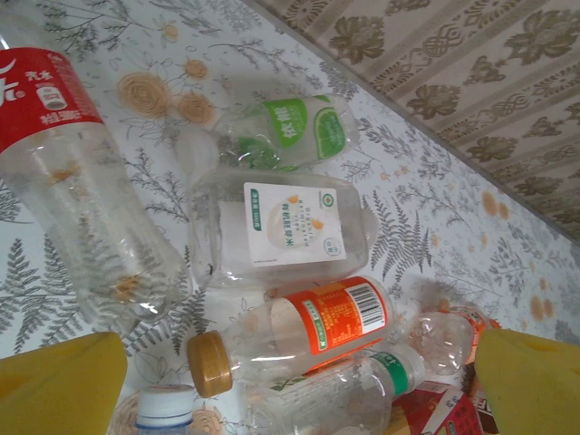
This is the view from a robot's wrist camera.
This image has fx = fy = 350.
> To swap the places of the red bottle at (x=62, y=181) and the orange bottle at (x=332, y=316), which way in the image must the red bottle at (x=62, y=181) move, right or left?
right
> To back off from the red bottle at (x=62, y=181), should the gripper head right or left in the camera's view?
right
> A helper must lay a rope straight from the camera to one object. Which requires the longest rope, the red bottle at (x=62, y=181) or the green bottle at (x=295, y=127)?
the green bottle
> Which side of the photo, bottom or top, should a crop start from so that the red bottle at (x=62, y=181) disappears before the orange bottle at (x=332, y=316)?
top
